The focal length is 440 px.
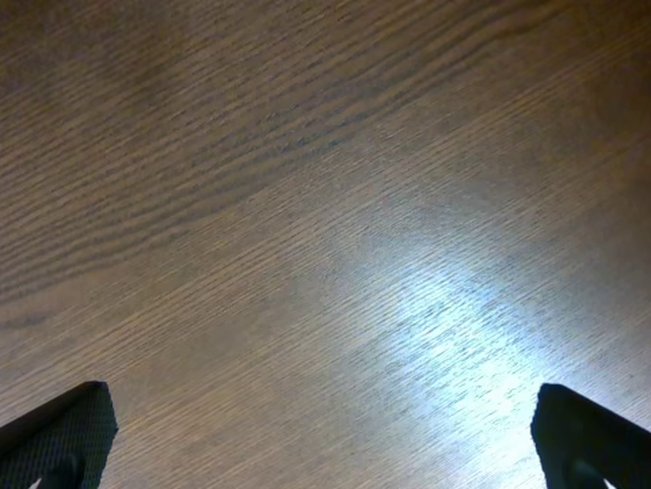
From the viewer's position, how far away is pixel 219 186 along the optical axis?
20.3 centimetres

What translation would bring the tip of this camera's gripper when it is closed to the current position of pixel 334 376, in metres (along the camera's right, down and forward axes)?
(0.006, 0.039, 0.148)

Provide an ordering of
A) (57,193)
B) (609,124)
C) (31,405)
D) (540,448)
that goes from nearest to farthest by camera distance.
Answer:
(540,448) → (57,193) → (31,405) → (609,124)

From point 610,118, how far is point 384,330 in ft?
0.545

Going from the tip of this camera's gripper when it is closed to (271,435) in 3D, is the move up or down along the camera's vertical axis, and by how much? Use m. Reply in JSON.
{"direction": "down", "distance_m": 0.072}

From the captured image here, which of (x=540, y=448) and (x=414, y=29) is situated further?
(x=414, y=29)

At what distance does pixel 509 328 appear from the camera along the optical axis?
0.259m

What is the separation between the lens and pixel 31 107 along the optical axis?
0.584ft

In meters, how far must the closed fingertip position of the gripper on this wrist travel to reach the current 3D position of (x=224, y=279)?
0.131

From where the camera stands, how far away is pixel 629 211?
254mm

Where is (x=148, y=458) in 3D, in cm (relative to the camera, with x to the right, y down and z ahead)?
(-9.5, 11.5, 23.3)

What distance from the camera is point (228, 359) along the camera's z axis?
0.745ft

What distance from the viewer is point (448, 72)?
21.0 centimetres

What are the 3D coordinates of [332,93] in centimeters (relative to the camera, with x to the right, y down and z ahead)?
(0.3, -6.9, 20.2)

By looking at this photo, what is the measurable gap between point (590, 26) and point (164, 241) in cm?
23.4

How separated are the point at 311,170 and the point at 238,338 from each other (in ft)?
0.305

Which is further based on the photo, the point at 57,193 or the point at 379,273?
the point at 379,273

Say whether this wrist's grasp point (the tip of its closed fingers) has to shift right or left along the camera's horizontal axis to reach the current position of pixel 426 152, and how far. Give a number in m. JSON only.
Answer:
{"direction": "right", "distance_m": 0.052}

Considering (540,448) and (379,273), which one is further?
(379,273)

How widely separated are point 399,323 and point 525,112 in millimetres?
128

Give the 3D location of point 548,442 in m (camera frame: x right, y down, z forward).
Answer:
(0.045, 0.040, 0.089)

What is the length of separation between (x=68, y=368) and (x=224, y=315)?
7.9cm

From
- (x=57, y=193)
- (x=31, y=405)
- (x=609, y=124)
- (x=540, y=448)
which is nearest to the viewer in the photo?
(x=540, y=448)

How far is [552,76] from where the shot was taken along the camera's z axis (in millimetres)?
222

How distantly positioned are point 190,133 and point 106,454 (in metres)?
0.139

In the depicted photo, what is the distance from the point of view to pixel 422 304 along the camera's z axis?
0.242m

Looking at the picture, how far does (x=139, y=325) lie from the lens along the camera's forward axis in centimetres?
21.3
